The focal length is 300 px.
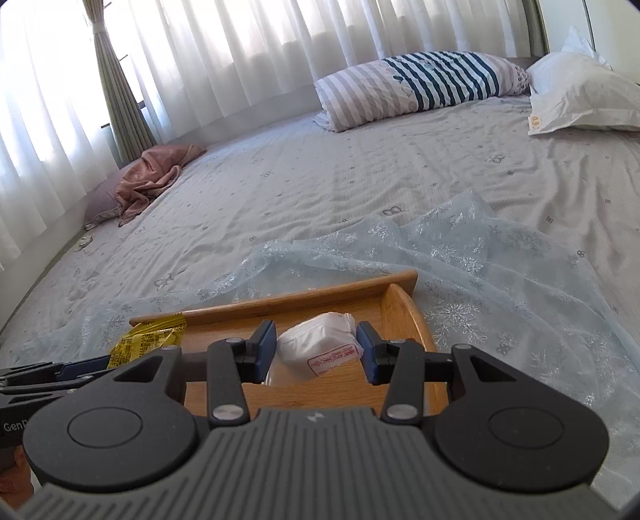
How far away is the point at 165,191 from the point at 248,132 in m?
0.699

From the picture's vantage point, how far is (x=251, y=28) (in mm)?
1160

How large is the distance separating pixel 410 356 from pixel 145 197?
3.721 feet

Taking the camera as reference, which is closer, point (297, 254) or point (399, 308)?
point (399, 308)

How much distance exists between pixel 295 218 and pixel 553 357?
1.408 feet

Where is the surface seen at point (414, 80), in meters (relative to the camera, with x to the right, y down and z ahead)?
(0.357, -0.649, 0.928)

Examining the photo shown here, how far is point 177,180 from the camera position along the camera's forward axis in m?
1.123

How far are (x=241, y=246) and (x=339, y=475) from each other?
1.518 ft

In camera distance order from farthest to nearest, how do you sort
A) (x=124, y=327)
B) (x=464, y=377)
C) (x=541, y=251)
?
1. (x=124, y=327)
2. (x=541, y=251)
3. (x=464, y=377)

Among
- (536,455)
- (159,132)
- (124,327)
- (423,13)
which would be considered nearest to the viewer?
(536,455)

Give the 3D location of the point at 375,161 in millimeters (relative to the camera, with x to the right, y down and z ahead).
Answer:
(130, -213, 644)

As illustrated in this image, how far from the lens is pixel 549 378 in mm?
169

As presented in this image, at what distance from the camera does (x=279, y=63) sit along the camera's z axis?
4.192 feet

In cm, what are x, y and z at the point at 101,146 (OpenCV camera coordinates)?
(-111.1, -56.0, 116.4)

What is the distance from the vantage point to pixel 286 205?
56.5 cm

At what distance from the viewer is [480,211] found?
1.028 ft

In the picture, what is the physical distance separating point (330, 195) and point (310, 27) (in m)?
1.181

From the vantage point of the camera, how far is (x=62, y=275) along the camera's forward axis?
2.378ft

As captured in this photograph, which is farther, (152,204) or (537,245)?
(152,204)

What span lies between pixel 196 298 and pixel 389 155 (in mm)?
519

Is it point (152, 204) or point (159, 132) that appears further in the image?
point (159, 132)

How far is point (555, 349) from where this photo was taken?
182 mm

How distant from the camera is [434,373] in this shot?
3.32 inches
